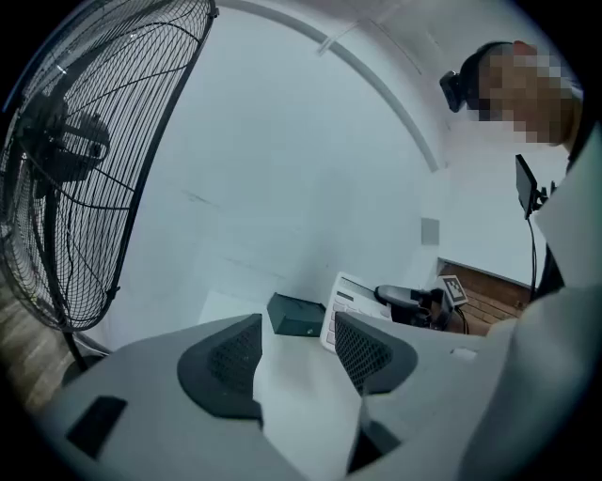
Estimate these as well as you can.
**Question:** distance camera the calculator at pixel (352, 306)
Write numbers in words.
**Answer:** twenty-one centimetres

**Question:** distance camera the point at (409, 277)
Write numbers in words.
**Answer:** ninety-nine centimetres

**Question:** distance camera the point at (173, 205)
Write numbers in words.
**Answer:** thirty-seven centimetres

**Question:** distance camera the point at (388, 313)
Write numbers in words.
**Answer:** twenty-one centimetres

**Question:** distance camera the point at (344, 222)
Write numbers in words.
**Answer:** sixty-four centimetres

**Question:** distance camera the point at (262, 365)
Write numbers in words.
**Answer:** twenty-eight centimetres

